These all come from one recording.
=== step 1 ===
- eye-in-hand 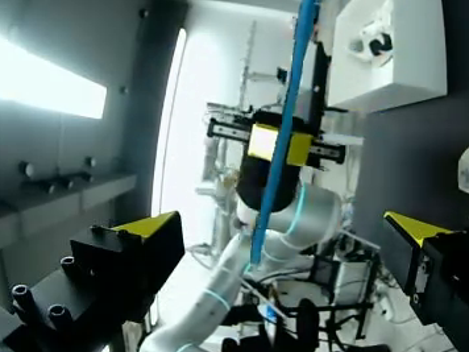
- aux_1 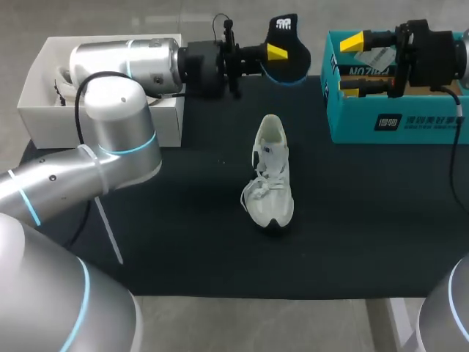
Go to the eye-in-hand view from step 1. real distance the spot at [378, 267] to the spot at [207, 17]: 4.7 m
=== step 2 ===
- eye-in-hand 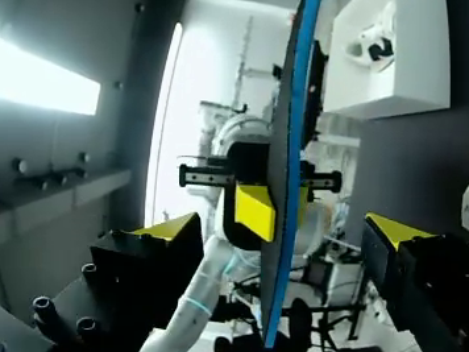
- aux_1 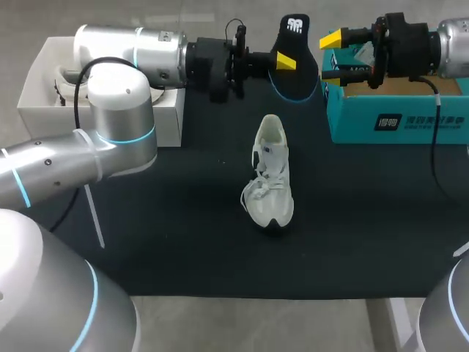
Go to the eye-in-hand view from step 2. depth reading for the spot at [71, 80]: 1.8 m
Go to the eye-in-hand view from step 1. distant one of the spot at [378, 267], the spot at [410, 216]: the spot at [378, 267]
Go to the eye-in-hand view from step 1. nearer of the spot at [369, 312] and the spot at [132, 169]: the spot at [369, 312]
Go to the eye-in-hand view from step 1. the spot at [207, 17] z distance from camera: 4.5 m
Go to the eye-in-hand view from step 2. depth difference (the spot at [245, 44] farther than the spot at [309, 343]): 2.2 m
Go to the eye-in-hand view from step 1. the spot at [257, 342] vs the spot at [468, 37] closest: the spot at [468, 37]
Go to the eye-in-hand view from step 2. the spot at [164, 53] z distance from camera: 4.5 m
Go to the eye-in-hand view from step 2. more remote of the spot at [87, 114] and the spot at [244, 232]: the spot at [87, 114]
